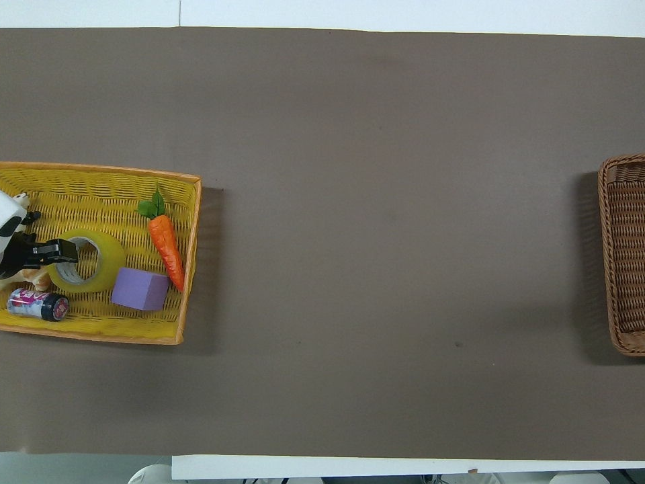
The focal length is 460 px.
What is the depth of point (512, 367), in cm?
83.9
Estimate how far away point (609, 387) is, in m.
0.834
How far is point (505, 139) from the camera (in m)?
0.873
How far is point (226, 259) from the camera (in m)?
0.849
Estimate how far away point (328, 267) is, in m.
0.847
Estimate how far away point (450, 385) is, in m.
0.837
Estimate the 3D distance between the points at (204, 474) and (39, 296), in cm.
42.2
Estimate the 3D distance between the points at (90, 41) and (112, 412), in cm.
69.7
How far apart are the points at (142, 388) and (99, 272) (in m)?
0.217
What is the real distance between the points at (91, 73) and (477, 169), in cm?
76.0
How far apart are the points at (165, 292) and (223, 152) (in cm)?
27.8
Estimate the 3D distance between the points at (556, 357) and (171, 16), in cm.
97.1
